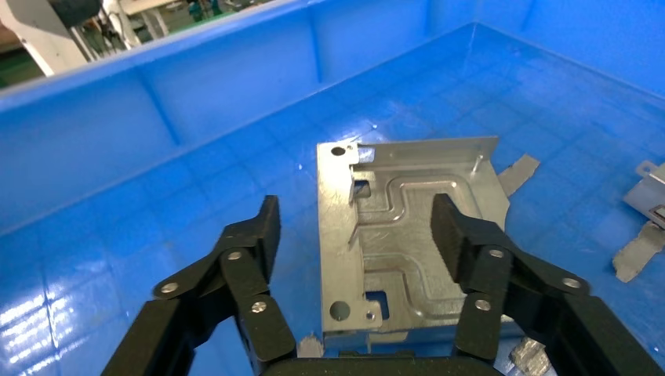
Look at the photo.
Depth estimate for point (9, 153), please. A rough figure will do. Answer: About 21 cm.
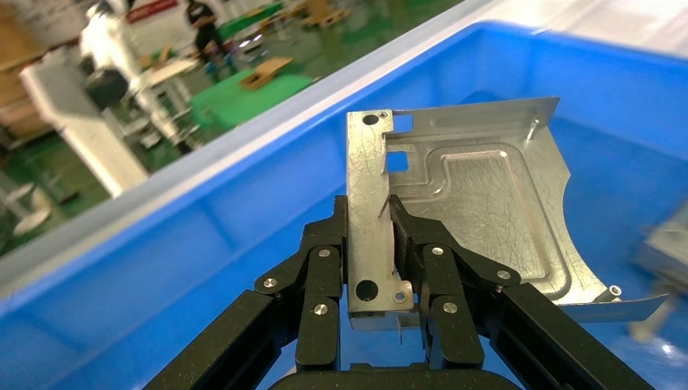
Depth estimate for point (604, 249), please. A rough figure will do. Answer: About 25 cm.
